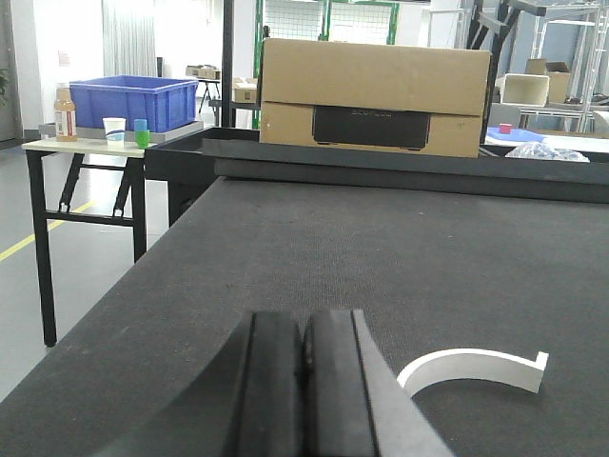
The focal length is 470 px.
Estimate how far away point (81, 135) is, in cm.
151.9
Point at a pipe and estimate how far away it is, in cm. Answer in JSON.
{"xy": [471, 366], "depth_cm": 37.8}
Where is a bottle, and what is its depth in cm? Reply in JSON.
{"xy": [66, 113], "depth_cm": 146.1}
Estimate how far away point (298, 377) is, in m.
0.087
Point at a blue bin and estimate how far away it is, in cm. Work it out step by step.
Location: (134, 100)
Edge pixels: (71, 99), (195, 107)
Size in the image = √((195 − 71)² + (107 − 99)²) = 124 px
True size ≈ 42.5 cm
Distance = focal length × true size ÷ size in the image = 470 × 42.5 ÷ 124 = 161.1 cm
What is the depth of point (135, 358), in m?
0.387
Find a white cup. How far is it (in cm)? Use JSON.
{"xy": [115, 129], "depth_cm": 142.8}
